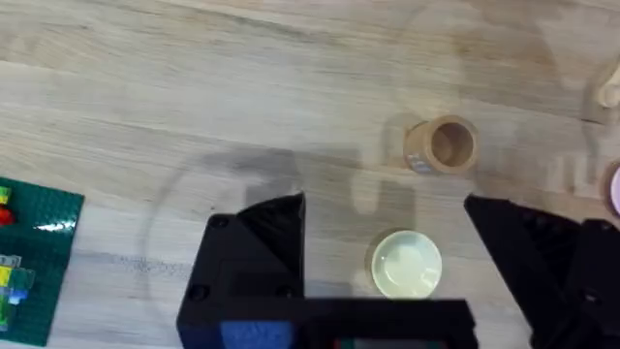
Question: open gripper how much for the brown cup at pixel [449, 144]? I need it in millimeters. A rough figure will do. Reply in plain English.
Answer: A gripper closing on the brown cup at pixel [449, 144] needs an opening of about 74mm.

